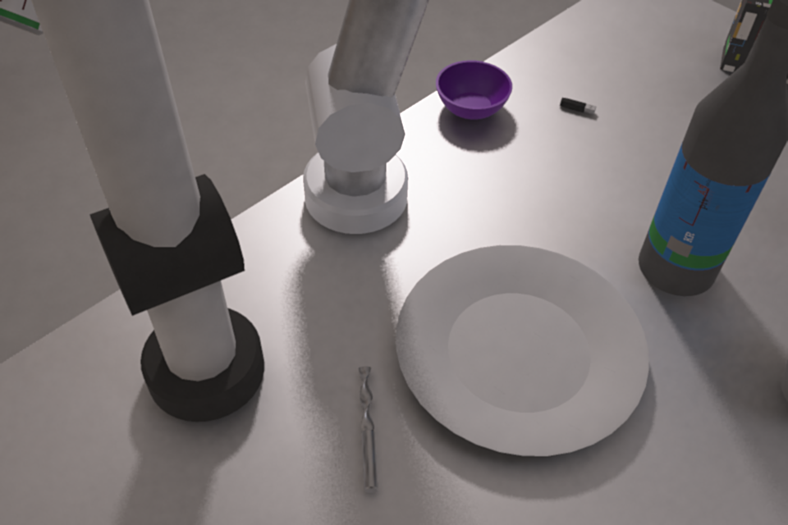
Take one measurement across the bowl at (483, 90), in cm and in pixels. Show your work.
Physical size ≈ 8.6 cm
Opposite edges: (436, 87), (510, 92)
Size in pixels = √((510 − 436)² + (92 − 87)²) = 74 px
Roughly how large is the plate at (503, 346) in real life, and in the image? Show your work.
Physical size ≈ 22.2 cm
Opposite edges: (396, 329), (647, 371)
Size in pixels = √((647 − 396)² + (371 − 329)²) = 254 px
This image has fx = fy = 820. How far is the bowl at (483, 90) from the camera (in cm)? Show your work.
Depth = focal length × physical size / size in pixels = 820 × 8.6 / 74 = 95.3 cm
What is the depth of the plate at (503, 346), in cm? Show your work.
Depth = focal length × physical size / size in pixels = 820 × 22.2 / 254 = 71.7 cm
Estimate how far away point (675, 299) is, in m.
0.784
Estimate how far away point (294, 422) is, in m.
0.693
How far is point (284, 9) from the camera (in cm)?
229.2
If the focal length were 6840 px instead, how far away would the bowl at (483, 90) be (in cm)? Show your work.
Depth = focal length × physical size / size in pixels = 6840 × 8.6 / 74 = 794.9 cm
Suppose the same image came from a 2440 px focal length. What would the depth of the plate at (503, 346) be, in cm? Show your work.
Depth = focal length × physical size / size in pixels = 2440 × 22.2 / 254 = 213.3 cm
